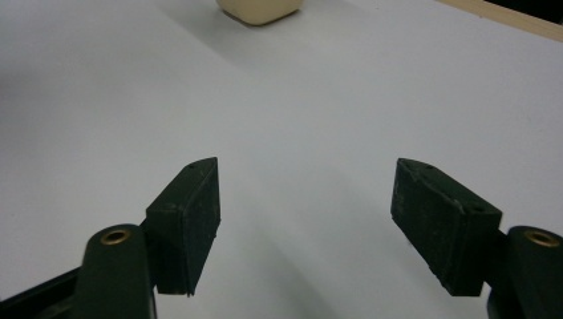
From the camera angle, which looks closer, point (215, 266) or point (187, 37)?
point (215, 266)

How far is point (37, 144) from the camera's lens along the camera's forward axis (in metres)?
0.203

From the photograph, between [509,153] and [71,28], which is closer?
[509,153]

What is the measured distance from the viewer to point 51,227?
16.2 centimetres

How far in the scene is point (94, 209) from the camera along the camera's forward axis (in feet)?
0.558

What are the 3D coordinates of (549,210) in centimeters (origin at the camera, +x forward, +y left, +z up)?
(16.6, -15.6, -2.9)

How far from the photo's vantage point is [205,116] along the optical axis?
220 mm

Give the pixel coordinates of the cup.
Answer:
(259, 7)

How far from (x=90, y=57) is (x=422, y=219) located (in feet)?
1.028

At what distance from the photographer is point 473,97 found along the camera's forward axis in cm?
23.1

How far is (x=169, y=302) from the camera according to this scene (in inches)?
5.33

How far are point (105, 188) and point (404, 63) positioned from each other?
26.1 cm

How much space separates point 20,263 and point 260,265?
12.6cm

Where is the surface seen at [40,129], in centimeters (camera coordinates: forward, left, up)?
(21.3, 17.8, 2.3)

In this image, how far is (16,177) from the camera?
18.5 cm

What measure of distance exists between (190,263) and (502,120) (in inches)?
9.56

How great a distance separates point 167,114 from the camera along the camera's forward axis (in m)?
0.221

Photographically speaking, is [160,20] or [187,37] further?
[160,20]
